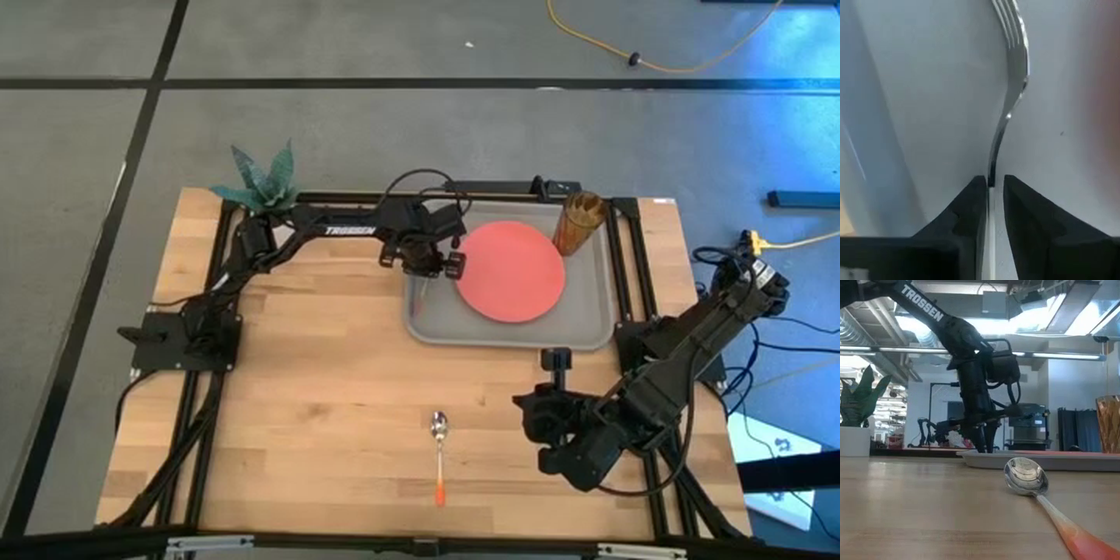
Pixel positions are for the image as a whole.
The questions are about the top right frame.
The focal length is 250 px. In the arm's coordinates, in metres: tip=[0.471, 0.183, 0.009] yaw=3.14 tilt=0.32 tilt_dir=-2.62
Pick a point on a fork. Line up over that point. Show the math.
Fork: at (1009, 85)
Going straight down, the gripper lands at: (989, 184)
Offset right in the image ≈ 0.007 m
Offset up in the image ≈ 0.043 m
Image right, in the arm's axes = (cos(yaw), sin(yaw)) = (cos(3.14), sin(3.14)) = (-1.000, 0.002)
Image up, in the arm's axes = (-sin(yaw), cos(yaw)) = (-0.002, -1.000)
Move = offset right × image right + offset up × image up = 0.007 × (-1.000, 0.002) + 0.043 × (-0.002, -1.000) = (-0.007, -0.043) m
Target = tip + move = (0.471, 0.183) + (-0.007, -0.043) = (0.464, 0.140) m
Distance to move = √((-0.007)² + (-0.043)²) = 0.044 m
Already lined up (within 0.02 m)? 0.044 ≥ 0.02, so no
